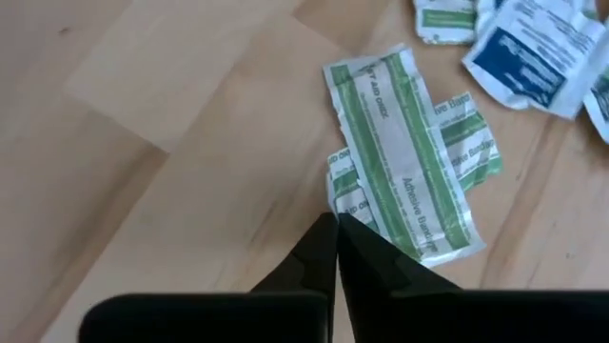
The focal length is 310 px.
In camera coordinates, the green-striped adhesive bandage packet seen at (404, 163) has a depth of 4.6 inches.
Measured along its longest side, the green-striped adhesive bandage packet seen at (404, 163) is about 3.3 inches.
